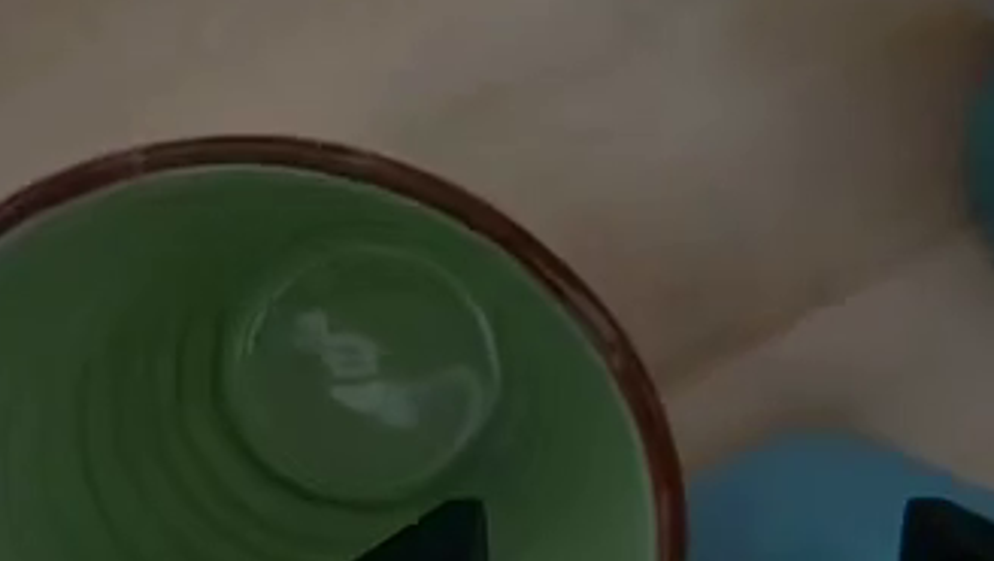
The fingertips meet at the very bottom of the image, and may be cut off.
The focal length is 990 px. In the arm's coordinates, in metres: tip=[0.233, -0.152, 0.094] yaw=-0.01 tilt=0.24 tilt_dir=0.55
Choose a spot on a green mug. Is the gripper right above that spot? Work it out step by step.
Green mug: pixel (243, 347)
Spot straight below the gripper: (708, 547)
Gap right in the image ≈ -0.063 m
Gap up in the image ≈ 0.007 m
Image right, in the arm's axes = (cos(yaw), sin(yaw)) = (cos(-0.01), sin(-0.01)) = (1.000, -0.010)
Image up, in the arm's axes = (-sin(yaw), cos(yaw)) = (0.010, 1.000)
Move = gap right * image right + gap up * image up = -0.063 * (1.000, -0.010) + 0.007 * (0.010, 1.000) = (-0.063, 0.008) m
Target = tip + move = (0.233, -0.152) + (-0.063, 0.008) = (0.170, -0.144) m
Length of the move = sqrt((-0.063)^2 + 0.008^2) = 0.064 m
Lined up (within 0.02 m)? 0.064 >= 0.02, so no
